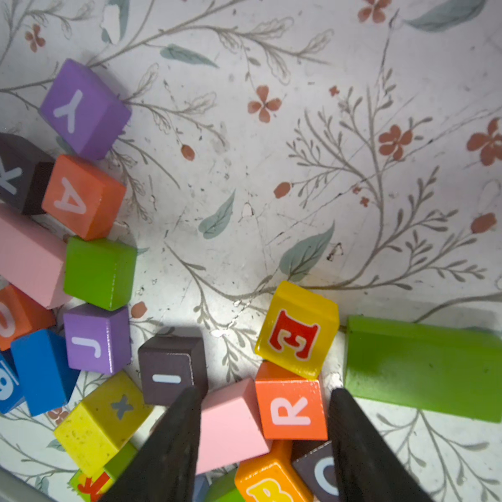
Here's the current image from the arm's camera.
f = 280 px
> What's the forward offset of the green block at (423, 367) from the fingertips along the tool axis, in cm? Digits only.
2
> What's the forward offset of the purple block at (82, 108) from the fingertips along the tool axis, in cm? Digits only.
8
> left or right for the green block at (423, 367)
right
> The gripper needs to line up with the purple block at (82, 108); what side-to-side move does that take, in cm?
9 to the left
